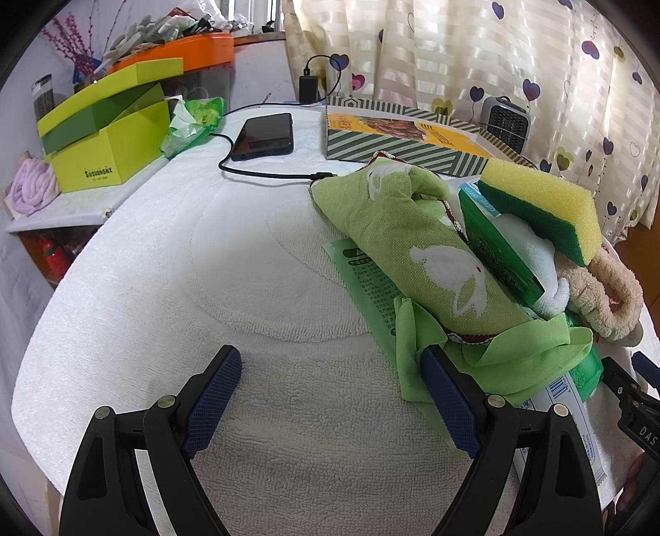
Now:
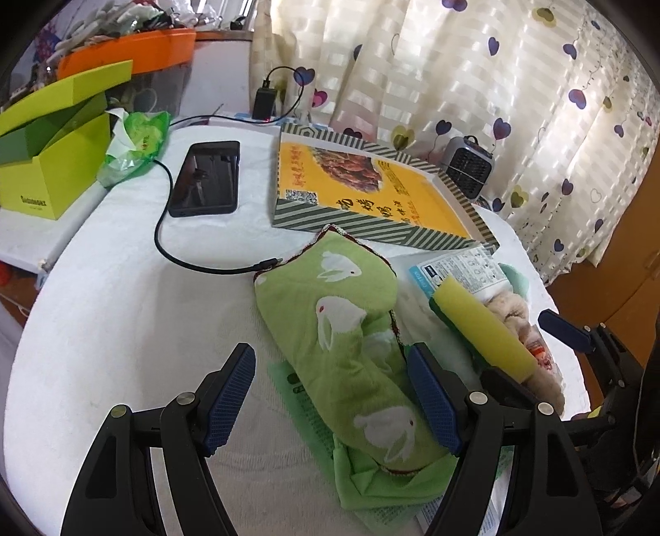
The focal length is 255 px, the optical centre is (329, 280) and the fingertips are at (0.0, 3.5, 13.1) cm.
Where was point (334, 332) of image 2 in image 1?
[382, 178]
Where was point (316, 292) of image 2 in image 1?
[367, 172]
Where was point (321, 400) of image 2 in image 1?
[374, 238]
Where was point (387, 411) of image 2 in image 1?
[447, 248]
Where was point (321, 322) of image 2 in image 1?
[371, 182]
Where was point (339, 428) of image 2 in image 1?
[394, 263]
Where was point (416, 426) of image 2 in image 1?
[484, 275]
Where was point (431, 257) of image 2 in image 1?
[478, 177]
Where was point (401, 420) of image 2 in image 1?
[466, 263]
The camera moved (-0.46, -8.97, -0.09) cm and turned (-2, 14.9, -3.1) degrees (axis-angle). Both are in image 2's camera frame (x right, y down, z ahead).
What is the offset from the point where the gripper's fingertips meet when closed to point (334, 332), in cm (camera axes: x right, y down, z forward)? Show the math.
Match in image 1: (382, 178)
Lens distortion: small
Without the rotation = (382, 178) rotated by (2, -14.9, 3.1) degrees = (321, 171)
Disparity in y = 171 − 332 = -161 px
Pixels from centre = 171 − 280 = -109 px
Depth = (focal length × move down − pixels from centre × move ahead) ÷ disparity = (255 × (-8.97) − (-109) × (-0.09)) ÷ (-161) = (-2287.35 − 9.81) ÷ (-161) = -2297.16 ÷ (-161) = 14.3 cm
Right of the camera = (x − centre x) × depth ÷ focal length = (334 − 329) × 14.3 ÷ 255 = 0.3 cm
Down from the camera = (y − centre y) × depth ÷ focal length = (332 − 280) × 14.3 ÷ 255 = 2.9 cm
From the fingertips = (right, down, depth) − fingertips = (0.3, 2.9, 14.3) − (0.0, 3.5, 13.1) = (0.3, -0.6, 1.2) cm
Between the fingers? maybe
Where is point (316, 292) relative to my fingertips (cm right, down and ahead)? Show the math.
Match in image 1: (367, 172)
Lens distortion: small
Without the rotation = (367, 172) rotated by (2, -14.9, 3.1) degrees = (306, 163)
Disparity in y = 163 − 292 = -129 px
Pixels from centre = 163 − 280 = -117 px
Depth = (focal length × move down − pixels from centre × move ahead) ÷ disparity = (255 × (-8.97) − (-117) × (-0.09)) ÷ (-129) = (-2287.35 − 10.53) ÷ (-129) = -2297.88 ÷ (-129) = 17.8 cm
Right of the camera = (x − centre x) × depth ÷ focal length = (316 − 329) × 17.8 ÷ 255 = -0.9 cm
Down from the camera = (y − centre y) × depth ÷ focal length = (292 − 280) × 17.8 ÷ 255 = 0.8 cm
From the fingertips = (right, down, depth) − fingertips = (-0.9, 0.8, 17.8) − (0.0, 3.5, 13.1) = (-0.9, -2.7, 4.7) cm
Between the fingers? no
